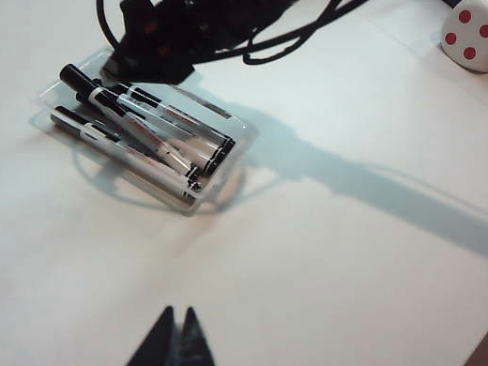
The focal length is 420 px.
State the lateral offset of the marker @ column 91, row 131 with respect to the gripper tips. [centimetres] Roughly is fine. 10 cm left
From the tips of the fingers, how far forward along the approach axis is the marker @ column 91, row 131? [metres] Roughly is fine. 0.26 m
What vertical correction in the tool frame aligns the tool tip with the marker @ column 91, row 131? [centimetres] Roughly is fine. 8 cm down
